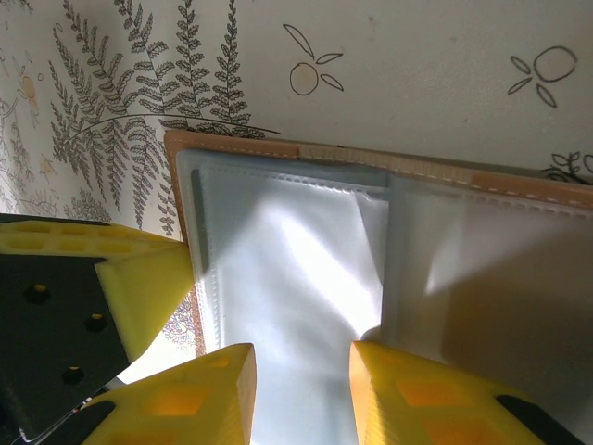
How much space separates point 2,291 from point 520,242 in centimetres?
12.3

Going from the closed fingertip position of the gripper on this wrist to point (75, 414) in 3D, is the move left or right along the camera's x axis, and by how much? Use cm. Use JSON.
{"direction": "left", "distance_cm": 3.9}

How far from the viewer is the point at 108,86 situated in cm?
14.5

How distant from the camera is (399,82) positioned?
0.077 meters

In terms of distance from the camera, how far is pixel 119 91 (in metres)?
0.141

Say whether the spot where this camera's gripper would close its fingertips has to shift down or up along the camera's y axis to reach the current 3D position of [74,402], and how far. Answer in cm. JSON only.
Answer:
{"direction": "down", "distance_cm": 1.9}

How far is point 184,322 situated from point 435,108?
0.146 metres

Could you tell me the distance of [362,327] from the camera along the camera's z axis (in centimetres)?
10.0

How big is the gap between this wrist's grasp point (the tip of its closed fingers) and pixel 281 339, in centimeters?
3.1

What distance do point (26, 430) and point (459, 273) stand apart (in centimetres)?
12.6

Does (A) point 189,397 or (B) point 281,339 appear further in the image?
(B) point 281,339

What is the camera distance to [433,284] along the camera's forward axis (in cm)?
8.3

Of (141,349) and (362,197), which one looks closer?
(362,197)

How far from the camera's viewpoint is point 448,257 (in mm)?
79

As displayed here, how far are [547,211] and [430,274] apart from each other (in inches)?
1.06

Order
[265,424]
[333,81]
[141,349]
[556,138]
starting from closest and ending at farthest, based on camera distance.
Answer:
1. [556,138]
2. [333,81]
3. [141,349]
4. [265,424]

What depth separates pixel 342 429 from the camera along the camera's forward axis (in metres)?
0.122

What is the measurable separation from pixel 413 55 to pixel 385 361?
0.064 meters

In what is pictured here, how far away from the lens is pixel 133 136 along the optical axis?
0.145 m

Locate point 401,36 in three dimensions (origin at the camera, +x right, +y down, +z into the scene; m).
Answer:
(0.021, -0.038, 0.074)

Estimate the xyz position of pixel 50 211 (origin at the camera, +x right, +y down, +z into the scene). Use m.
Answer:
(-0.162, -0.007, 0.233)

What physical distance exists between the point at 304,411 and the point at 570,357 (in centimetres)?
8.9

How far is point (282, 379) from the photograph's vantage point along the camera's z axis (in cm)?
13.2

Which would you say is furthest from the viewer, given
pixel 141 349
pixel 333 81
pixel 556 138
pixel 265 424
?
pixel 265 424

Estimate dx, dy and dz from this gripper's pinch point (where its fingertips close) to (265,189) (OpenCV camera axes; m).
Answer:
(-0.011, -0.045, 0.010)

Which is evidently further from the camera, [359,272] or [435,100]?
[359,272]

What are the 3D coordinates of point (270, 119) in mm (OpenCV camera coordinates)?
(-8, -29, 101)
